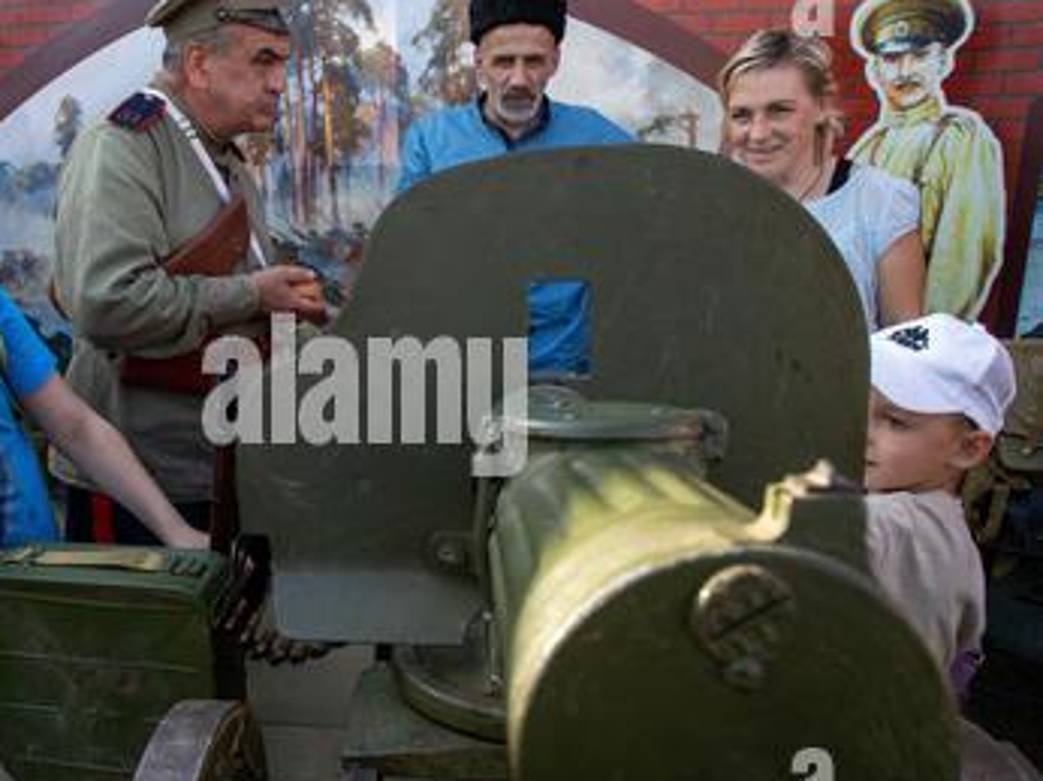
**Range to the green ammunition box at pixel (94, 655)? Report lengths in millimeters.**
It's roughly 1775 millimeters from the lens.

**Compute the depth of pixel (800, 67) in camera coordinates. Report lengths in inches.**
That's 94 inches.

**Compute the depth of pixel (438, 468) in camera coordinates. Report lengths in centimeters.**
It's 160 centimeters away.

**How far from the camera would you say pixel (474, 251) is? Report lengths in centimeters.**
Roughly 156 centimeters.

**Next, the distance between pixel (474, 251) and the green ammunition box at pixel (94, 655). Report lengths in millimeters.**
They're about 699 millimeters apart.

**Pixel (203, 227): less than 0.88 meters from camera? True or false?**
False.

